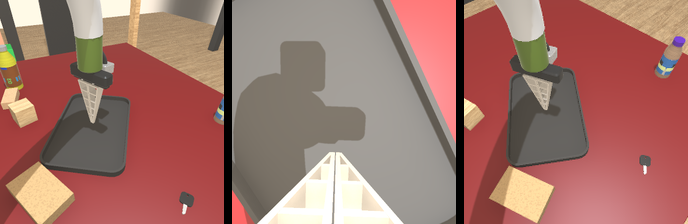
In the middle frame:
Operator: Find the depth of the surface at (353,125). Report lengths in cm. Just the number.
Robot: 16.1
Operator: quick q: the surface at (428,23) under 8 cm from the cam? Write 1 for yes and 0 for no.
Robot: 0
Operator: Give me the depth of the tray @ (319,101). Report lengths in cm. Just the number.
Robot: 15.7
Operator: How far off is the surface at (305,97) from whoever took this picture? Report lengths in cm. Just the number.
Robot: 15.5
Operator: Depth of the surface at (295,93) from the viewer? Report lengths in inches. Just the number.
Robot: 6.1
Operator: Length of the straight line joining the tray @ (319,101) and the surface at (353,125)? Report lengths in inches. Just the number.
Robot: 1.6
